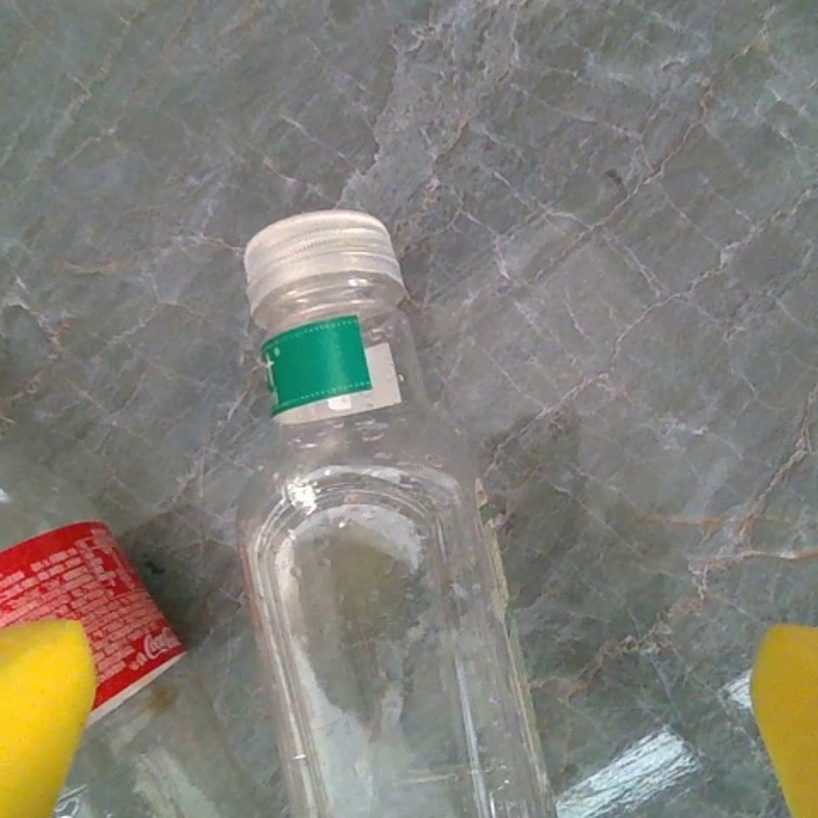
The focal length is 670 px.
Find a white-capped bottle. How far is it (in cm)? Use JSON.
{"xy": [367, 546], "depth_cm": 14.3}
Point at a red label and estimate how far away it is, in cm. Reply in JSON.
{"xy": [70, 571], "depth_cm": 17.1}
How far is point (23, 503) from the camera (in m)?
0.181
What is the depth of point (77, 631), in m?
0.090
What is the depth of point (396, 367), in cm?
16.9
